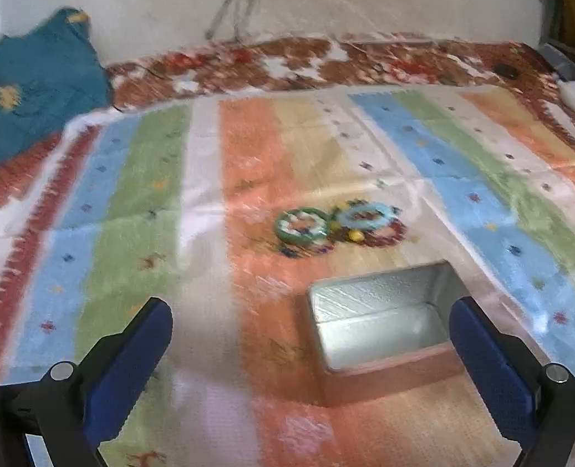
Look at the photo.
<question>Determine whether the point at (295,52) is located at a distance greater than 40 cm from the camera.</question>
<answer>Yes.</answer>
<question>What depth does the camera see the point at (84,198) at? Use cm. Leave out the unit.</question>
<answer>49.8</answer>
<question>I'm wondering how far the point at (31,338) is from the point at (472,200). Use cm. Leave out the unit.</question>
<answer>62.9</answer>
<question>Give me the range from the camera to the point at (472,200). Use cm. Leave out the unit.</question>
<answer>46.6</answer>
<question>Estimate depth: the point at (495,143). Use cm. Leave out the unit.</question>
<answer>60.7</answer>
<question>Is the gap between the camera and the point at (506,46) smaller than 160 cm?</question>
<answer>Yes.</answer>
